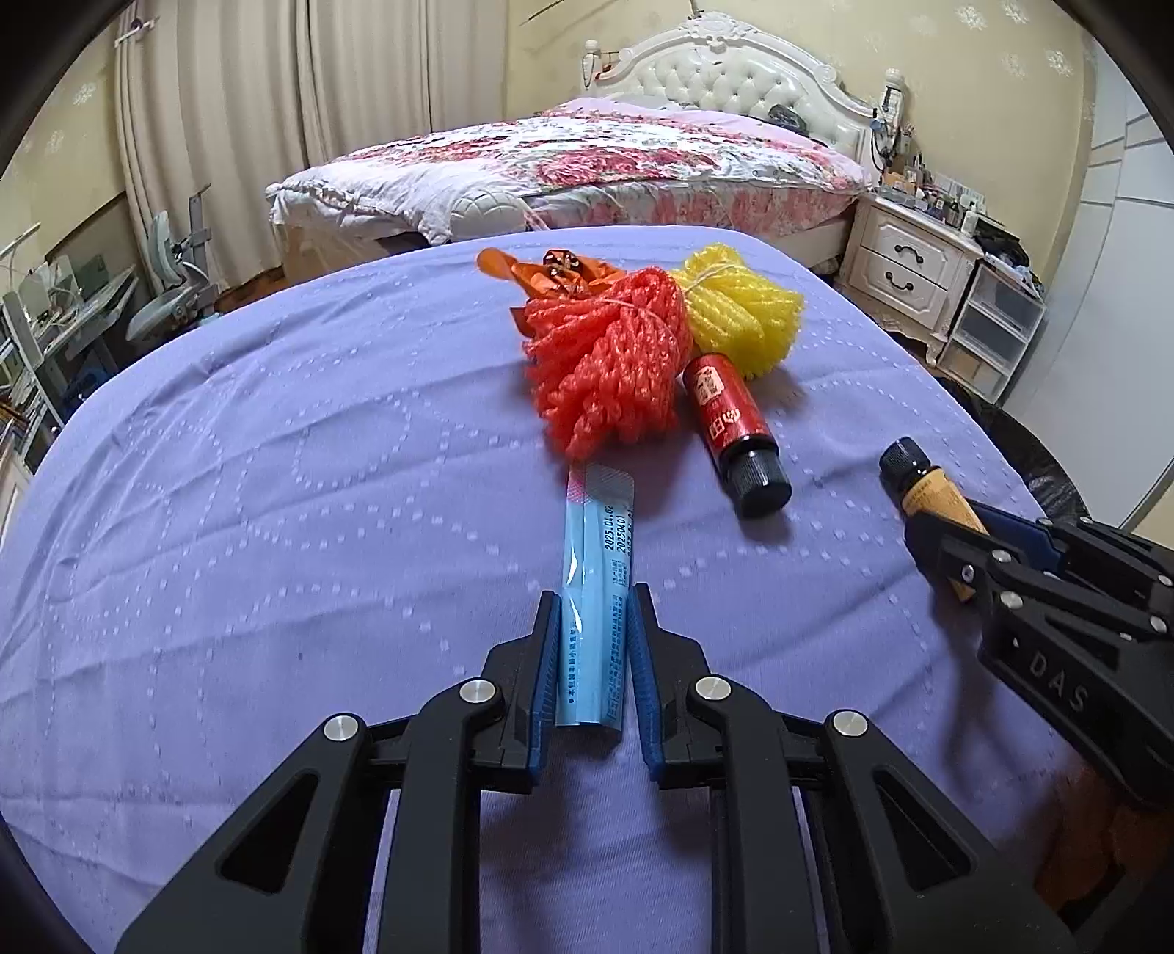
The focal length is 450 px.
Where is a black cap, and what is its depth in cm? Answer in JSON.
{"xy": [759, 481], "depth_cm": 13.9}
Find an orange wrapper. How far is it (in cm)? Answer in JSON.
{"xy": [544, 272], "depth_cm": 19.0}
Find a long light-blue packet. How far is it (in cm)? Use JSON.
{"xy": [599, 536], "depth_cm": 13.4}
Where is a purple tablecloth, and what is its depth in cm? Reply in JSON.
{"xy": [294, 478], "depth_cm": 15.9}
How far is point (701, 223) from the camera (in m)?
0.767
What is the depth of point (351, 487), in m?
0.157
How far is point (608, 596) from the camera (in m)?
0.121
